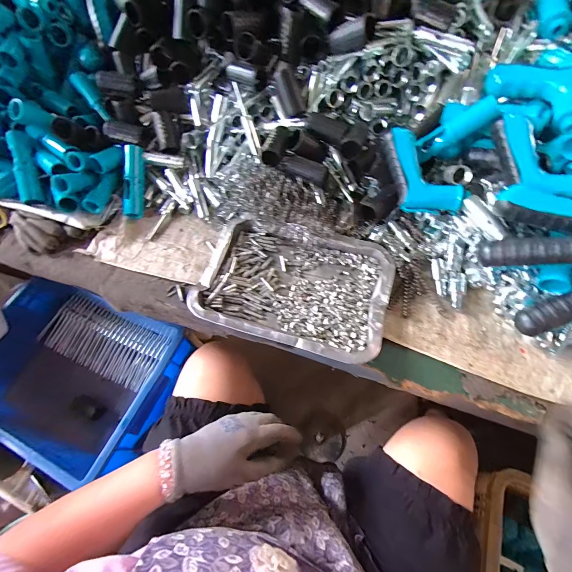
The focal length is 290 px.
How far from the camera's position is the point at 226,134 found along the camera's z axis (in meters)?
0.514

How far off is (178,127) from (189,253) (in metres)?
0.248

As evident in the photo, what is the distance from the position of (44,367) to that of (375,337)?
2.618 ft

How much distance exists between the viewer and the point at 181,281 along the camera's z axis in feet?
1.448

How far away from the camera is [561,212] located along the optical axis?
336 millimetres

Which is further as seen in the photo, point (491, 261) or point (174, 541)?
point (491, 261)

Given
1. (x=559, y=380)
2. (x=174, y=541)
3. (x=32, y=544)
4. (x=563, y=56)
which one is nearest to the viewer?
(x=174, y=541)

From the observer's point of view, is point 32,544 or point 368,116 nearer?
point 32,544

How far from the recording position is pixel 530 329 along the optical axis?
1.116 ft

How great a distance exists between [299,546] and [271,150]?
517mm

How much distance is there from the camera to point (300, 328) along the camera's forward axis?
38.6cm

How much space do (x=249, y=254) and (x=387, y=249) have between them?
205 mm

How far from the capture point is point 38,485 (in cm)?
61.8

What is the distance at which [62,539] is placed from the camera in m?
0.293

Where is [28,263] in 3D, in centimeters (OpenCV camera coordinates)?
(-41.3, -3.6, 47.2)

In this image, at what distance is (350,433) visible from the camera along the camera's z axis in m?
0.865

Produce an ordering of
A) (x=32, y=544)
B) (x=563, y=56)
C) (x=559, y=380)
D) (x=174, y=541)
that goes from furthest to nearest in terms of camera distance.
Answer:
(x=563, y=56) → (x=559, y=380) → (x=32, y=544) → (x=174, y=541)

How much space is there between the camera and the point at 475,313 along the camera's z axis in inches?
15.36

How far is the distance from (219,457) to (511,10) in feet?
2.618

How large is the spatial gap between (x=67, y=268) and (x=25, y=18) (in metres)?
0.394

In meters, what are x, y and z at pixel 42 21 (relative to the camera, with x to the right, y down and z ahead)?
(-0.400, -0.436, 0.484)

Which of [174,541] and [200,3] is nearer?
[174,541]

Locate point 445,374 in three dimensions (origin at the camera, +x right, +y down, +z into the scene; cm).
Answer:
(19.4, 10.8, 35.7)
